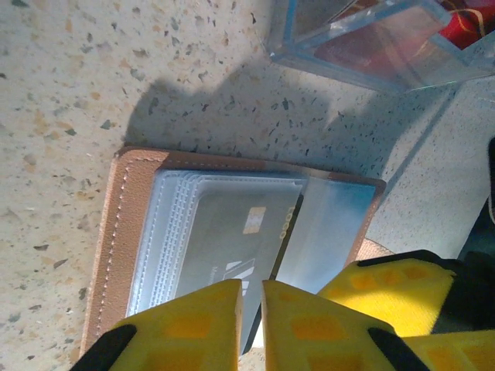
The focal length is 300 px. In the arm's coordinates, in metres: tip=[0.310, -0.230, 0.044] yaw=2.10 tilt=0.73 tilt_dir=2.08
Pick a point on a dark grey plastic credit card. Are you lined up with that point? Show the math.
Dark grey plastic credit card: pixel (225, 247)
Where the gripper would land if lowered vertically: (214, 262)
Error right in the image ≈ 0.005 m
Error up in the image ≈ 0.004 m
Image right, in the arm's axes = (cos(yaw), sin(yaw)) = (cos(2.10), sin(2.10)) = (-0.505, 0.863)
Image up, in the arm's axes = (-sin(yaw), cos(yaw)) = (-0.863, -0.505)
Move = error right * image right + error up * image up = 0.005 * (-0.505, 0.863) + 0.004 * (-0.863, -0.505) = (-0.006, 0.002) m
Goal = tip + move = (0.310, -0.230) + (-0.006, 0.002) = (0.304, -0.228) m
Length of the move = sqrt((-0.006)^2 + 0.002^2) = 0.006 m
Lined up (within 0.02 m)? 0.006 < 0.02, so yes
